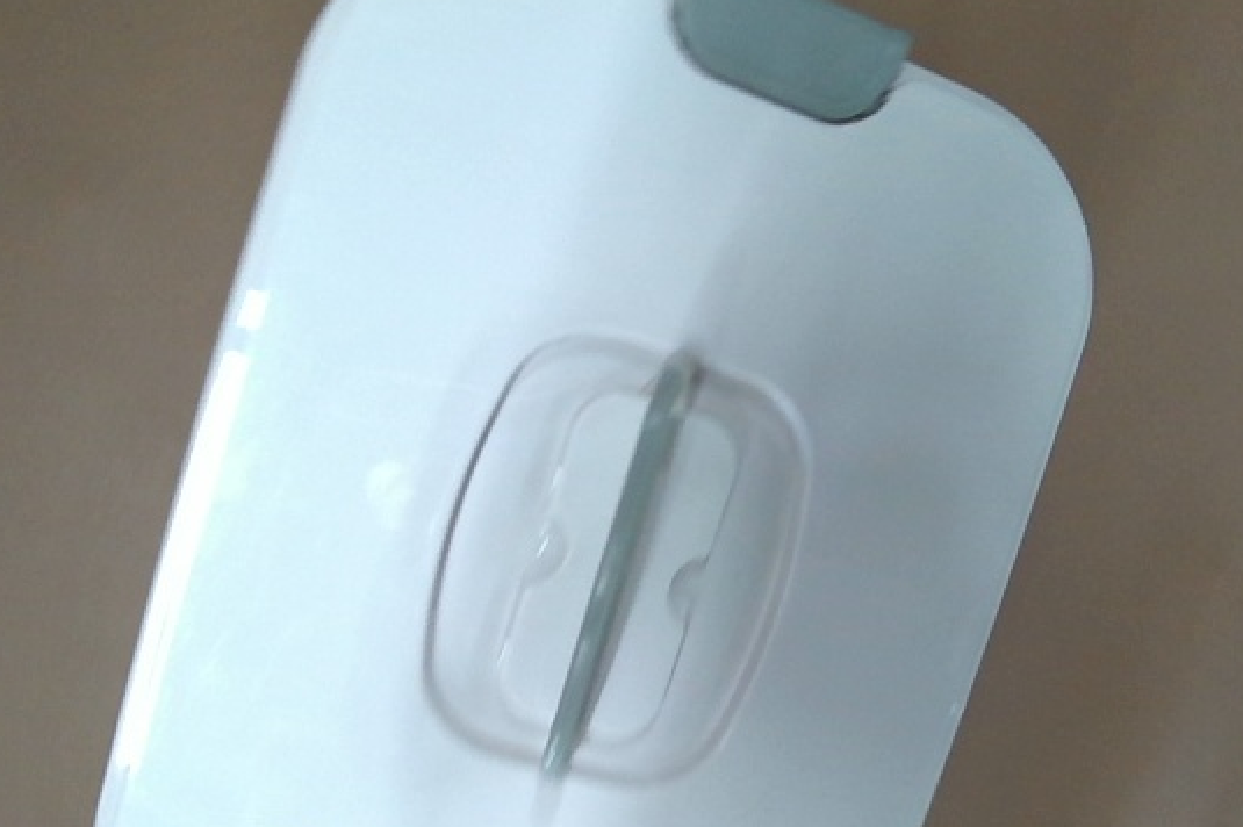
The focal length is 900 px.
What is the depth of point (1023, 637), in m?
0.413
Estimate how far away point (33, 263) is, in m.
0.328
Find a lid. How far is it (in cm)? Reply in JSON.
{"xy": [356, 419], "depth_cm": 24.6}
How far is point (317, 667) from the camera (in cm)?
25.3
